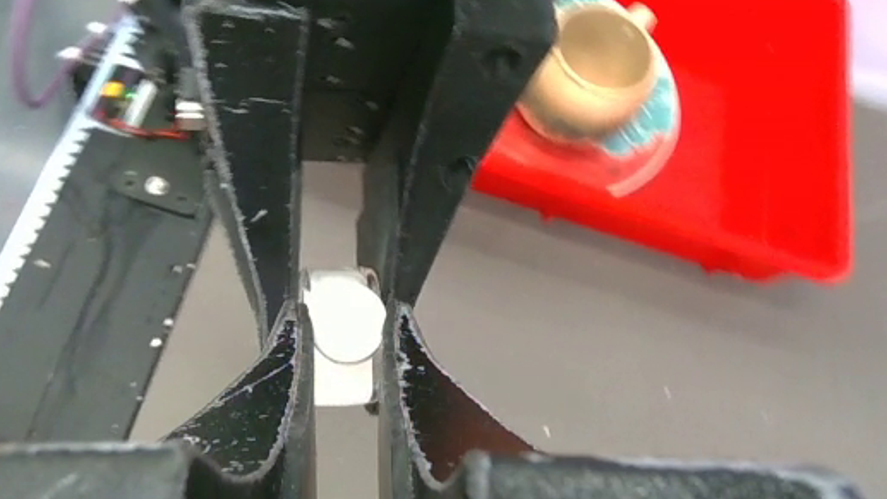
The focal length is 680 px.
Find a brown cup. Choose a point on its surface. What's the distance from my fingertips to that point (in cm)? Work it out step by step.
Where the fingertips would meet: pixel (355, 321), depth ~ 14.9 cm
Brown cup: pixel (599, 71), depth ~ 53.8 cm
Forward = object depth - fingertip depth = 53.8 - 14.9 = 38.9 cm
Right of the fingertips ~ 18.6 cm
Down from the fingertips ~ -14.8 cm
Straight-line distance = sqrt(forward**2 + right**2 + down**2) = sqrt(38.9**2 + 18.6**2 + (-14.8)**2) = 45.6 cm
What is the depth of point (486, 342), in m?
0.514
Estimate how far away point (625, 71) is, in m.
0.525
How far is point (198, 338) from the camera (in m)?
0.480
